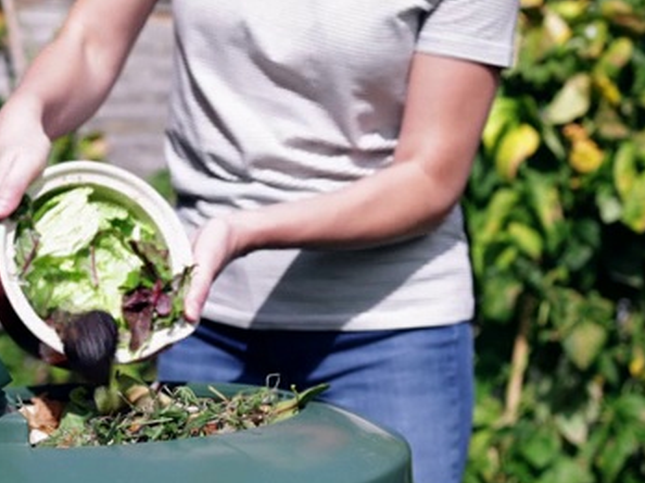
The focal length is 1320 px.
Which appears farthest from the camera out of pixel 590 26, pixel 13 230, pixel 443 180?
pixel 590 26

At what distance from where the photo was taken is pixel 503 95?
328 cm

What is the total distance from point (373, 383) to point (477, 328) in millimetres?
1712

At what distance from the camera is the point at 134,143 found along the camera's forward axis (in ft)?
16.7

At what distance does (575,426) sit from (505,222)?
0.55 meters

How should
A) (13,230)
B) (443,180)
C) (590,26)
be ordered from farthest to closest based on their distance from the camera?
(590,26) > (443,180) > (13,230)

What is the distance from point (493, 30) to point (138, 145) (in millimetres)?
3527

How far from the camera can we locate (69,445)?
1.27 meters

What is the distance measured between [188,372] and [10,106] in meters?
0.49

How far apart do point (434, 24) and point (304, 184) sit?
0.26 metres

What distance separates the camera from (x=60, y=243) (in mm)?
1408

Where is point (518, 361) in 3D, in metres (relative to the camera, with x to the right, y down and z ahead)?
(0.49, 0.30, 3.35)

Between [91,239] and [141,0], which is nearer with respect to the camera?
[91,239]

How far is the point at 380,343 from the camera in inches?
70.6

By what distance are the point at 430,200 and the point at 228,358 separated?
0.38 m

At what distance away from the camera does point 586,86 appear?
3.28 metres

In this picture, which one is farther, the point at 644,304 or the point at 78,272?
the point at 644,304

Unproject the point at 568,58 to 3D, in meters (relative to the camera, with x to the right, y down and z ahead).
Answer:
(0.59, -0.44, 3.27)

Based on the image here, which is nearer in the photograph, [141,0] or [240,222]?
[240,222]

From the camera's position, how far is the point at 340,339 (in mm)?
1799

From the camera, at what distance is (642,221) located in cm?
319

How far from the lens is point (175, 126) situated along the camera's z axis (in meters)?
1.88

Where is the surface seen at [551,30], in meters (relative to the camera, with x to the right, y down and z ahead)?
(0.56, -0.52, 3.30)
